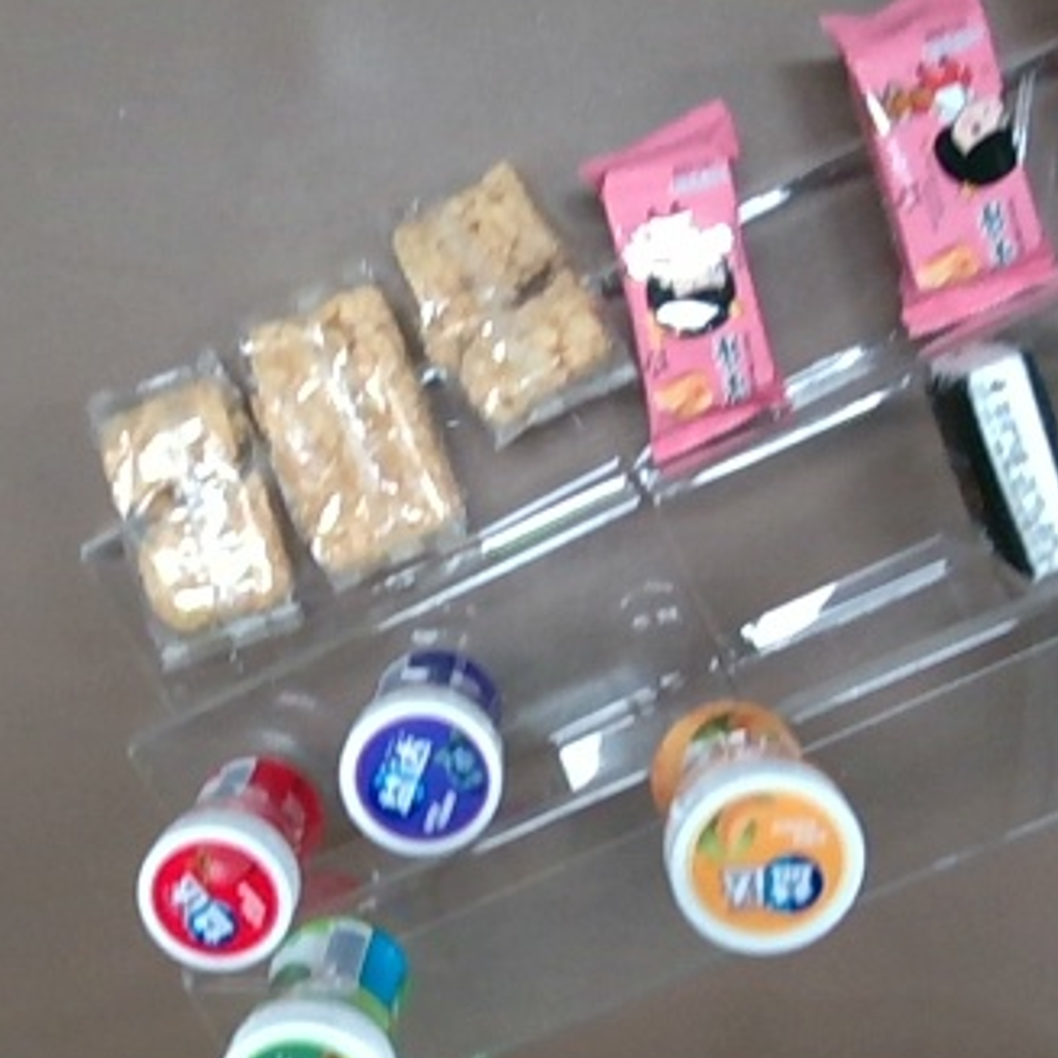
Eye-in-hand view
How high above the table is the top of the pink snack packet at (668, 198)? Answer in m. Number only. 0.066
